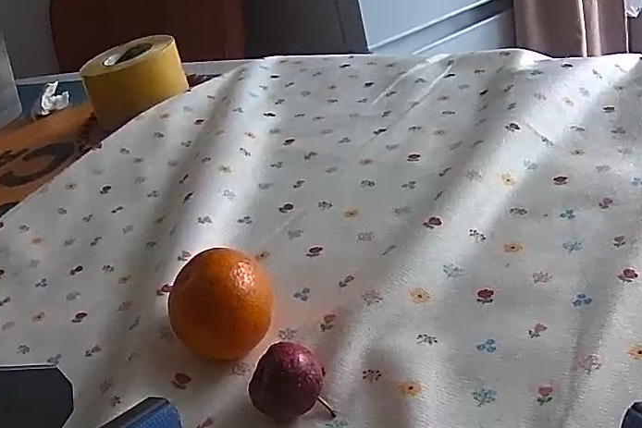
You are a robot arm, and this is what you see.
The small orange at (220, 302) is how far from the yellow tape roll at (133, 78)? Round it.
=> Best guess: 30 cm.
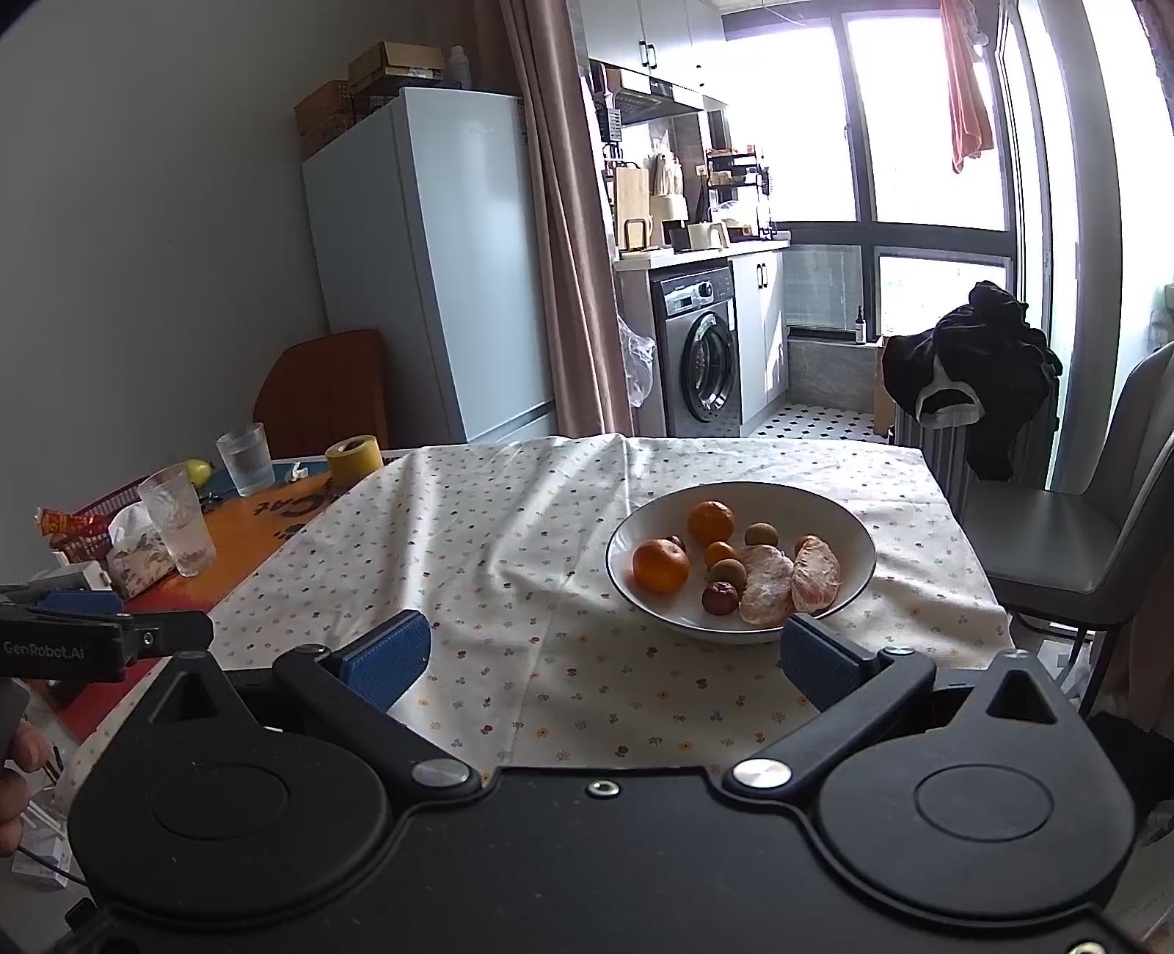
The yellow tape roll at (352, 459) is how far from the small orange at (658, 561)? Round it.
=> Best guess: 50 cm.
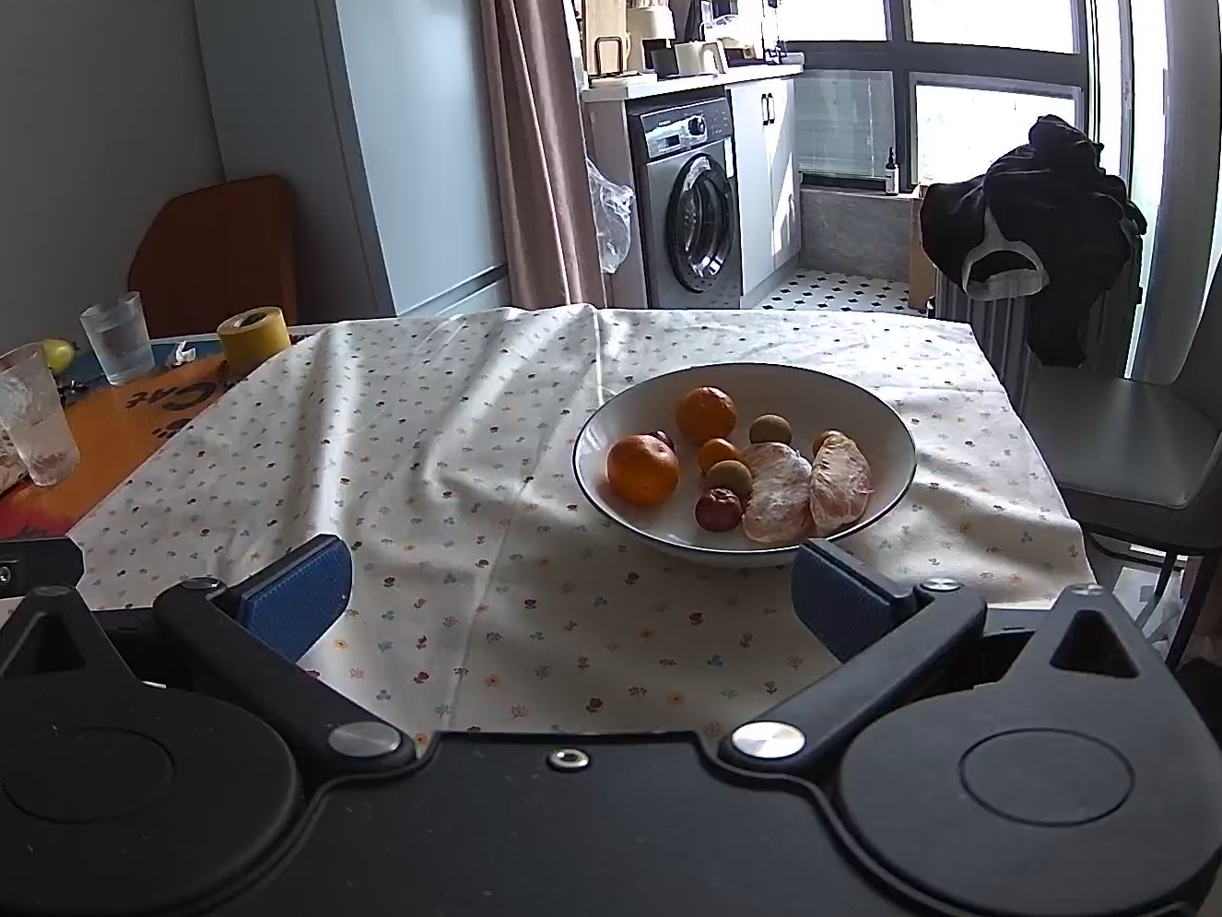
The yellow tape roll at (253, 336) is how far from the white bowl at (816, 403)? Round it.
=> Best guess: 57 cm.
